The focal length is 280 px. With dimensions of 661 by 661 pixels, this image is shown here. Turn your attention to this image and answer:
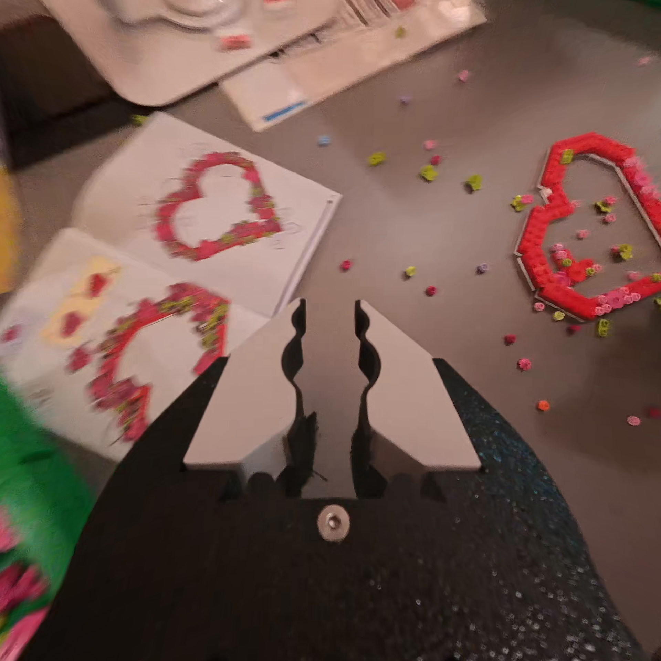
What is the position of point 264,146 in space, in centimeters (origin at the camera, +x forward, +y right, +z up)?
(24.1, -5.7, 16.0)

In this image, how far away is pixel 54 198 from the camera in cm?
21.1

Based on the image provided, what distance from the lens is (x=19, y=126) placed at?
8.59 inches

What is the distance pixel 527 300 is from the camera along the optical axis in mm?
243

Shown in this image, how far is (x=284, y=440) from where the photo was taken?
0.227 feet

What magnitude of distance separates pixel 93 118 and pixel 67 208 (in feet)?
0.27

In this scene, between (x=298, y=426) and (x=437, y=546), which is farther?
(x=298, y=426)

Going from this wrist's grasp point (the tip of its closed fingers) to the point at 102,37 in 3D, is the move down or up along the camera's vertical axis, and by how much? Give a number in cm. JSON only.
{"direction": "up", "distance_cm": 23.5}

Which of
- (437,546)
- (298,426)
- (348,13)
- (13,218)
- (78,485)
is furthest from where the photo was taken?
(348,13)

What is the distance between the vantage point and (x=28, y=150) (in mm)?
216

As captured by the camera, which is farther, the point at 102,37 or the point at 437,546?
the point at 102,37

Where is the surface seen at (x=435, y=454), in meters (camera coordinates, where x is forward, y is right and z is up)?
(0.065, 0.025, -0.029)

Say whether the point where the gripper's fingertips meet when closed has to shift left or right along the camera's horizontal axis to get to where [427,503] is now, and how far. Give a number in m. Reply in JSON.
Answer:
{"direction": "right", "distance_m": 0.018}

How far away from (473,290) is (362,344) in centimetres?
17.5

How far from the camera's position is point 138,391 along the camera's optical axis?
0.19 m

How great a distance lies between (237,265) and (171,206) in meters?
0.07

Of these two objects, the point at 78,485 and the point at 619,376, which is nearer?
the point at 78,485

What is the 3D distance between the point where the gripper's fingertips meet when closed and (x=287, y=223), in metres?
0.11

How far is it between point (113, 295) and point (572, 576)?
0.26 metres

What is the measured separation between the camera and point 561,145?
264mm

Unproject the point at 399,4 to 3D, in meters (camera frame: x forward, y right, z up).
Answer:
(0.286, 0.071, 0.336)

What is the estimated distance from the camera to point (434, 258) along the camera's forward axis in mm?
240

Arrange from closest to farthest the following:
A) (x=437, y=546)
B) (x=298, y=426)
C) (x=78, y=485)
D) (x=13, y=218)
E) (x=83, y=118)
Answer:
1. (x=437, y=546)
2. (x=298, y=426)
3. (x=78, y=485)
4. (x=13, y=218)
5. (x=83, y=118)

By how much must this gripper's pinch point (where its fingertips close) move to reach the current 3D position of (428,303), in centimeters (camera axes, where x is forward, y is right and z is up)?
(7.9, 8.2, 0.7)

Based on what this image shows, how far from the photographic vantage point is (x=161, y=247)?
209 millimetres

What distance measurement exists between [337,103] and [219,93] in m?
0.10

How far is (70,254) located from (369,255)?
22.4 centimetres
